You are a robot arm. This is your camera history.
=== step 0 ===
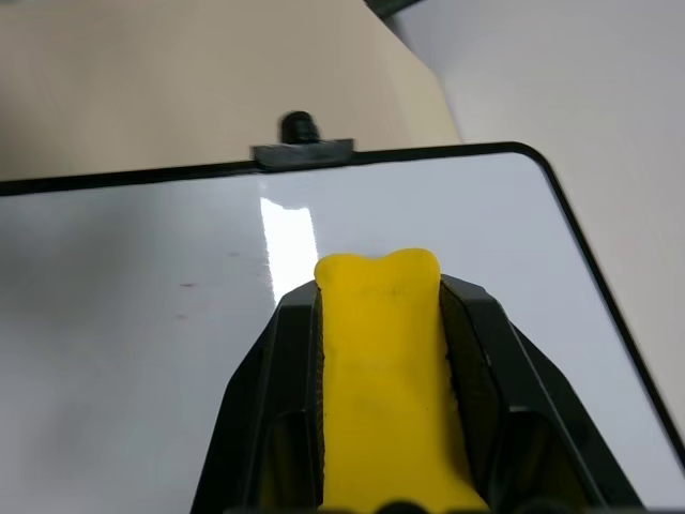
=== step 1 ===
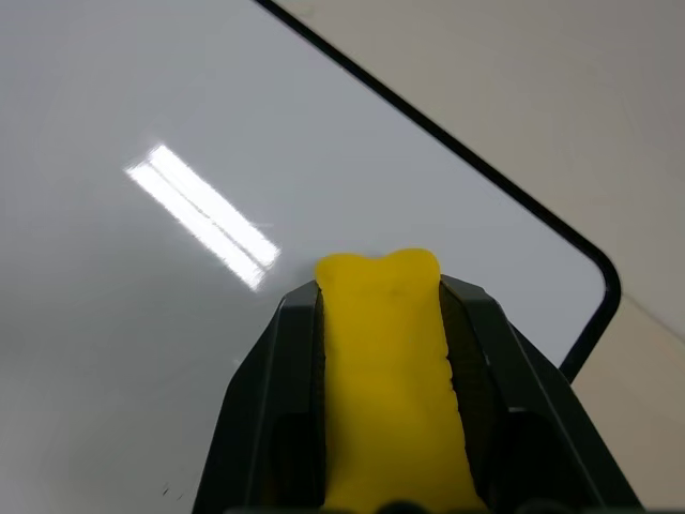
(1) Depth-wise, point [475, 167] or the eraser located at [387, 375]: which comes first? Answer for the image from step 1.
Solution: The eraser located at [387, 375]
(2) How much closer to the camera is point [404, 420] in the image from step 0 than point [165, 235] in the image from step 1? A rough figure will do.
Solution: 3 centimetres
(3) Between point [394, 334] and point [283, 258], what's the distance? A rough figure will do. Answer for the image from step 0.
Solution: 4 centimetres
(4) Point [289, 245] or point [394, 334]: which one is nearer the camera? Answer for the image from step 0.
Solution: Point [394, 334]
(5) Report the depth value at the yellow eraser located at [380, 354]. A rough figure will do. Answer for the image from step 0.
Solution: 9 centimetres
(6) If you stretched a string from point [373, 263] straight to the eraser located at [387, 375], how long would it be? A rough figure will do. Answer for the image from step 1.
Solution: 3 centimetres
